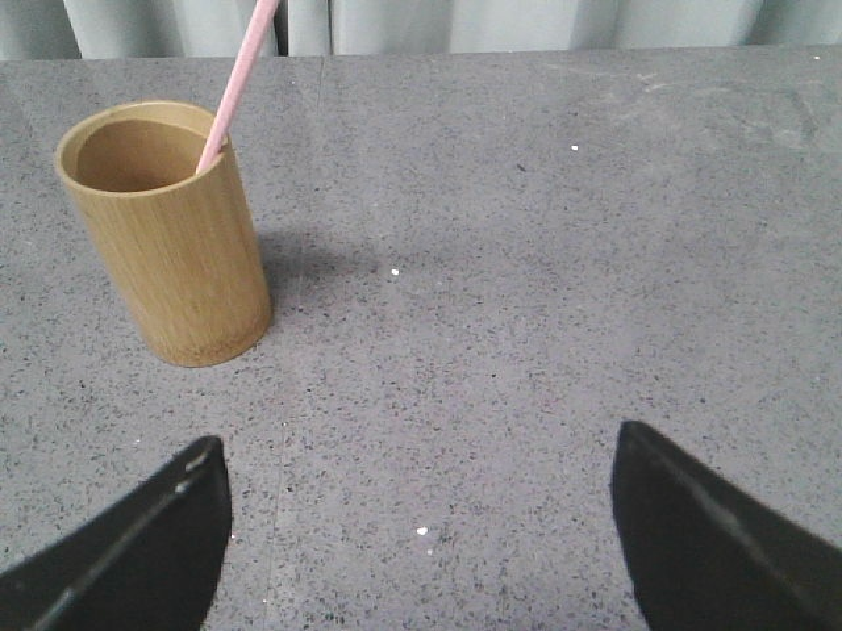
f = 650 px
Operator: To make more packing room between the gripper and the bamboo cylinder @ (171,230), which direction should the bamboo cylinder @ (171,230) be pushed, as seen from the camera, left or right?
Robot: Left.
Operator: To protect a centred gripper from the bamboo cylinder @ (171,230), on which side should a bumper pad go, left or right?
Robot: Left.
